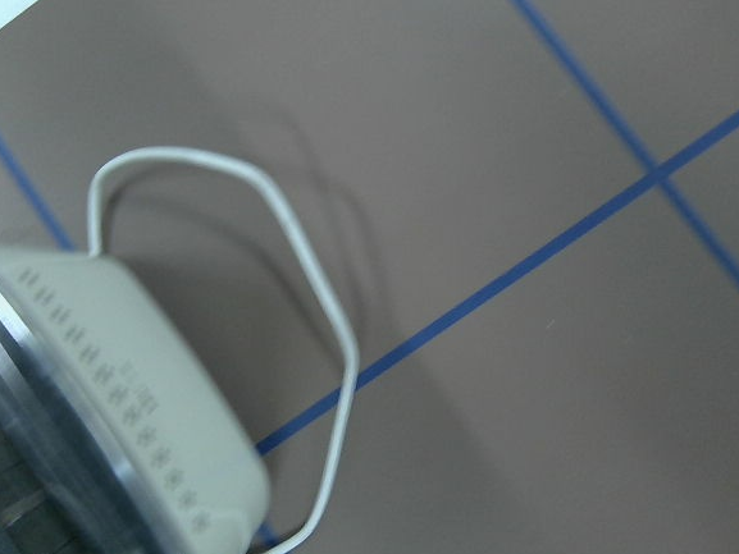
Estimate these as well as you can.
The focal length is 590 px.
the surface at (136, 390)/the surface at (286, 425) closer to camera:
The surface at (136, 390)
the surface at (359, 486) distance from viewpoint:
451 mm
distance from camera to the surface at (144, 154):
463 mm
viewer distance to the surface at (497, 472):
445 mm
depth reading for the surface at (523, 430):
444 mm
the surface at (433, 439) distance from lens:
448 mm
